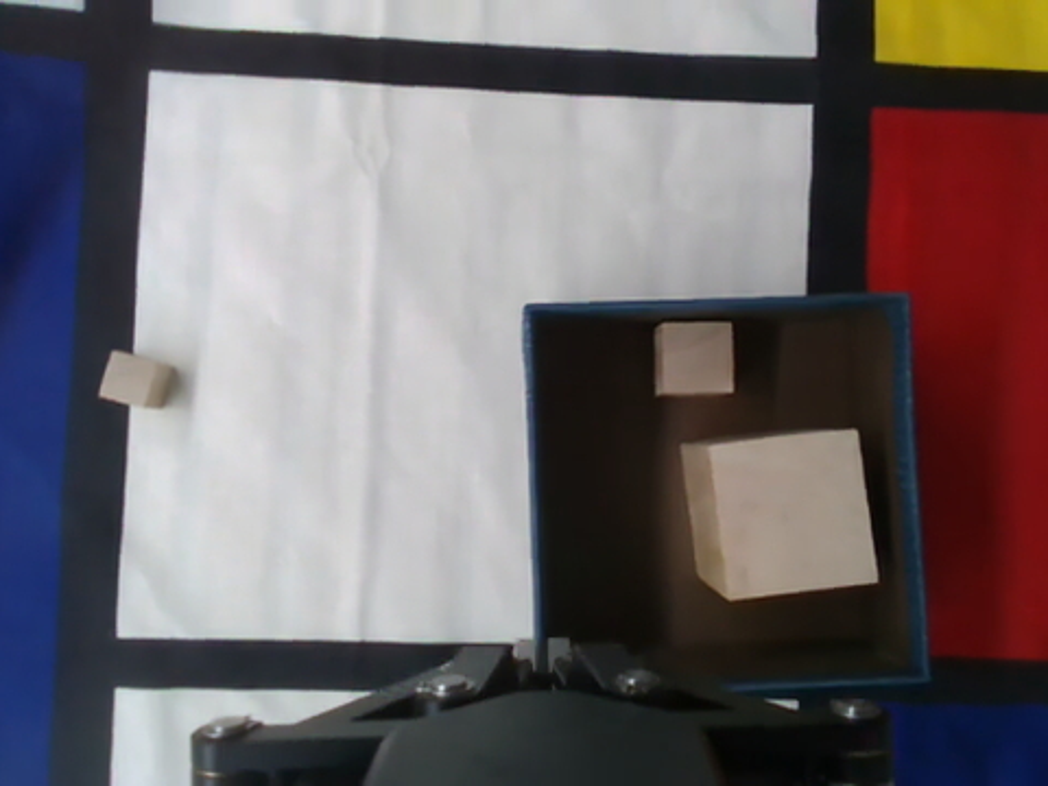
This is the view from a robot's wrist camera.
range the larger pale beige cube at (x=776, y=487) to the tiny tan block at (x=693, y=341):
2.8 inches
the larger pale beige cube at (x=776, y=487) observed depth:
14.7 inches
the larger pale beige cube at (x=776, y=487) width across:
2.8 inches
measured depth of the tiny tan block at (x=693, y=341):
16.1 inches
